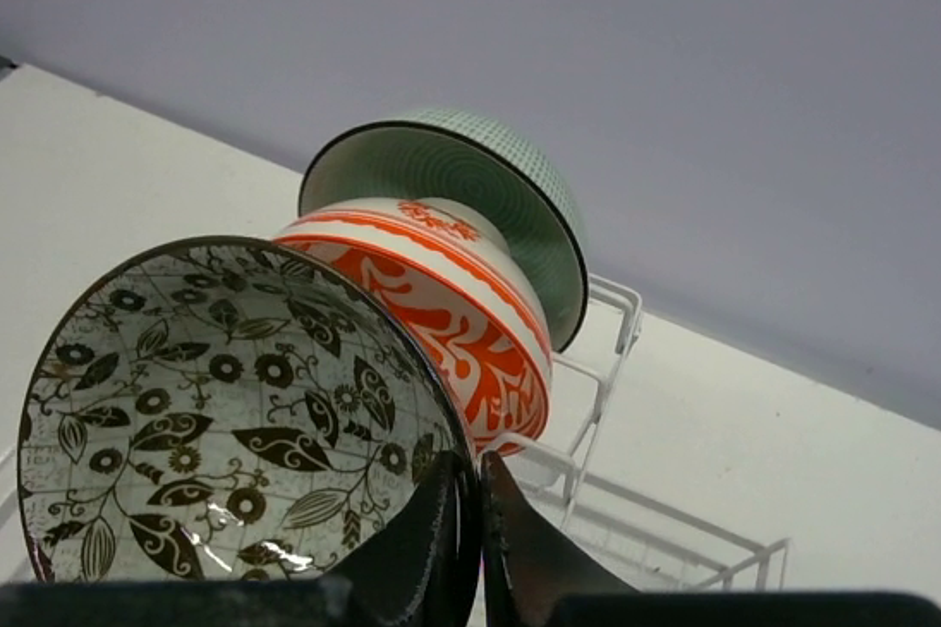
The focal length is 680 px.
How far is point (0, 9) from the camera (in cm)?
63.6
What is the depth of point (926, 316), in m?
0.520
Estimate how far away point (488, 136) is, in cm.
21.2
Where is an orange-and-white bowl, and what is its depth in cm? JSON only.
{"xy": [435, 261], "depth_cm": 18.9}
